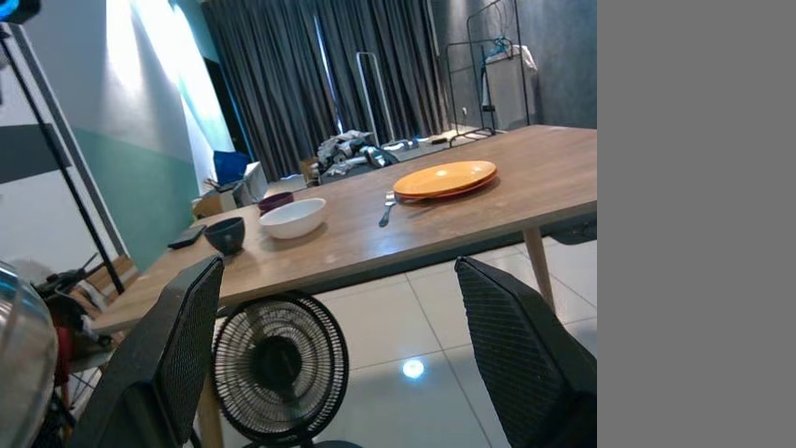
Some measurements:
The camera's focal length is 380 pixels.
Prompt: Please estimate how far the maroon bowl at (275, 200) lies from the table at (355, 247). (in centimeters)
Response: 34.8 centimetres.

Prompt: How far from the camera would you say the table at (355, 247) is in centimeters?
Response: 61.0 centimetres.

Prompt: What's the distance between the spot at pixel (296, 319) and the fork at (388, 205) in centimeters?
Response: 30.5 centimetres.

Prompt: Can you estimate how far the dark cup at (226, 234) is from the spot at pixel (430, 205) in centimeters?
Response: 39.3 centimetres.

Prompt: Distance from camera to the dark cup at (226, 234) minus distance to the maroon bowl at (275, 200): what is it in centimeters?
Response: -17.2 centimetres.

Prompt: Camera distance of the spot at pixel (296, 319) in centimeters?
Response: 80.3 centimetres.

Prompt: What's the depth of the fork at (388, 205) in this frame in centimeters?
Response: 76.3 centimetres.

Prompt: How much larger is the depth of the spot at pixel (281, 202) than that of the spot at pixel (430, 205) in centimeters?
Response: 20.0 centimetres.

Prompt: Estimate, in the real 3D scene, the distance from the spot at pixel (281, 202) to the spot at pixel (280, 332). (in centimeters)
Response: 29.5 centimetres.

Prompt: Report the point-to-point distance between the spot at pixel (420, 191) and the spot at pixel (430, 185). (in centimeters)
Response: 3.1 centimetres.

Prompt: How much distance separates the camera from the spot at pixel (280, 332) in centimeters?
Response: 79.3 centimetres.

